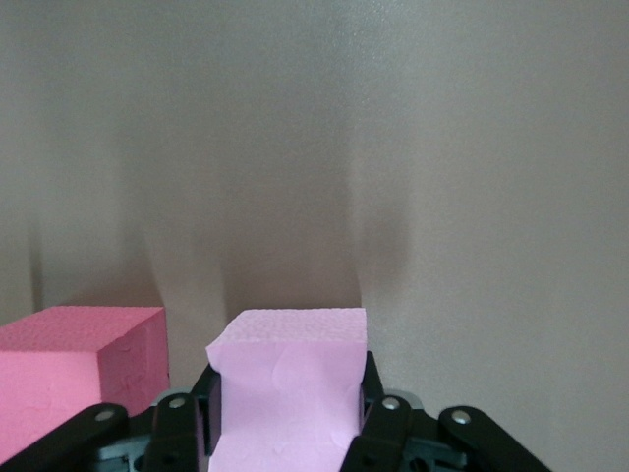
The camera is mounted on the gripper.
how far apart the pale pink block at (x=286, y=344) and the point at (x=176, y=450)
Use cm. 5.3
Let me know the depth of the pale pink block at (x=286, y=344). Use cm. 13.4
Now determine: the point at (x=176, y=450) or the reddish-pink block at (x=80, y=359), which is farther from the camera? reddish-pink block at (x=80, y=359)
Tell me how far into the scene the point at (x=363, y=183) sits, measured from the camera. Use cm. 18.8
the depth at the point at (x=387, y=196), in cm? 18.8
